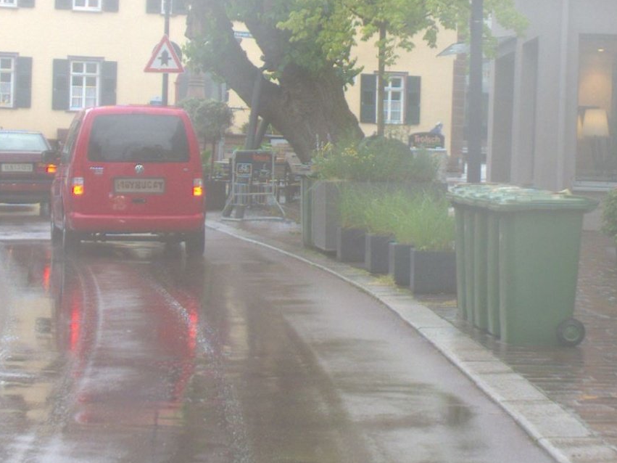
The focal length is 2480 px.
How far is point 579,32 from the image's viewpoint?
38.2m

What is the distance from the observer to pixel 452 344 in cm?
1823

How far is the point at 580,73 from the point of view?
125ft

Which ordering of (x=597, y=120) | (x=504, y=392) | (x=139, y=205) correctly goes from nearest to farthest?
(x=504, y=392) < (x=139, y=205) < (x=597, y=120)

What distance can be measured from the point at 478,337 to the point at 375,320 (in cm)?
204

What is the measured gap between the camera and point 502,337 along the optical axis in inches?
731

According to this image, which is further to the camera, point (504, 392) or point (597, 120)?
point (597, 120)

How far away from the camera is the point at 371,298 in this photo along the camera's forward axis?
23.0m

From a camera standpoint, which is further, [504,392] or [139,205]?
[139,205]

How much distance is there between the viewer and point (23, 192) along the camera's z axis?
134ft

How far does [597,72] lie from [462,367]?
2221 centimetres

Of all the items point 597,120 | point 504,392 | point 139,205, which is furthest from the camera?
point 597,120

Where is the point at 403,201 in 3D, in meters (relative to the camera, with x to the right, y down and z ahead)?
(1.03, -0.32, 26.84)

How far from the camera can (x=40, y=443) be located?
12.0 meters

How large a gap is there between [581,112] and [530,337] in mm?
20994

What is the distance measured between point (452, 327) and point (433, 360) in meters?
2.22

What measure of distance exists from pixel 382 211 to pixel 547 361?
30.9ft

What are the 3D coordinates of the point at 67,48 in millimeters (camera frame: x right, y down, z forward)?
(-7383, -5555, 75870)

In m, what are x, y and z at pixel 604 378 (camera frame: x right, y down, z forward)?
(1.82, 0.90, 15.36)

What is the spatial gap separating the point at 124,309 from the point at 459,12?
533 cm

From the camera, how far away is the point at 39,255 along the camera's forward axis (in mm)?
40771

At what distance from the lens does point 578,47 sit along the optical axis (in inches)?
1503
